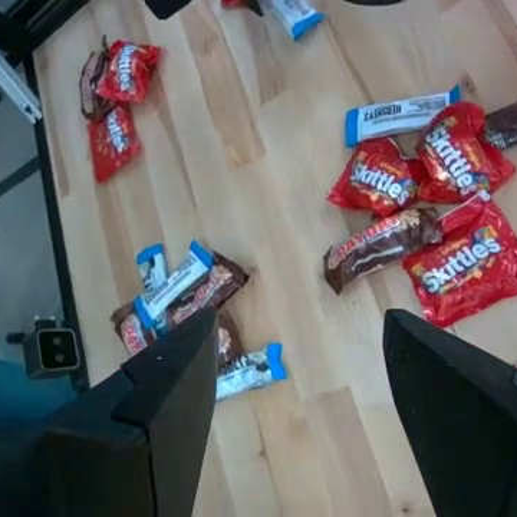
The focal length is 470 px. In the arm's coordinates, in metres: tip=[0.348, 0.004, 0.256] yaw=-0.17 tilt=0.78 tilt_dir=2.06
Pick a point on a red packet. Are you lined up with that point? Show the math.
Red packet: pixel (467, 165)
Spot straight below the gripper: (478, 356)
Gap right in the image ≈ 0.008 m (measured in the arm's xy plane; from this camera angle, the point appears left of the landing spot)
Gap up in the image ≈ 0.128 m
Image right, in the arm's axes = (cos(yaw), sin(yaw)) = (cos(-0.17), sin(-0.17)) = (0.986, -0.169)
Image up, in the arm's axes = (-sin(yaw), cos(yaw)) = (0.169, 0.986)
Move = gap right × image right + gap up × image up = 0.008 × (0.986, -0.169) + 0.128 × (0.169, 0.986) = (0.030, 0.125) m
New position = tip + move = (0.348, 0.004) + (0.030, 0.125) = (0.378, 0.129) m
Length of the move = √(0.030² + 0.125²) = 0.129 m
Lined up (within 0.02 m)? 0.129 ≥ 0.02, so no
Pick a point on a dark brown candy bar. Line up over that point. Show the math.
Dark brown candy bar: pixel (397, 236)
Spot straight below the gripper: (478, 356)
Gap right in the image ≈ -0.045 m
Gap up in the image ≈ 0.087 m
Image right, in the arm's axes = (cos(yaw), sin(yaw)) = (cos(-0.17), sin(-0.17)) = (0.986, -0.169)
Image up, in the arm's axes = (-sin(yaw), cos(yaw)) = (0.169, 0.986)
Move = gap right × image right + gap up × image up = -0.045 × (0.986, -0.169) + 0.087 × (0.169, 0.986) = (-0.030, 0.093) m
New position = tip + move = (0.348, 0.004) + (-0.030, 0.093) = (0.318, 0.097) m
Length of the move = √((-0.030)² + 0.093²) = 0.098 m
Lined up before moving (within 0.02 m)? 0.098 ≥ 0.02, so no
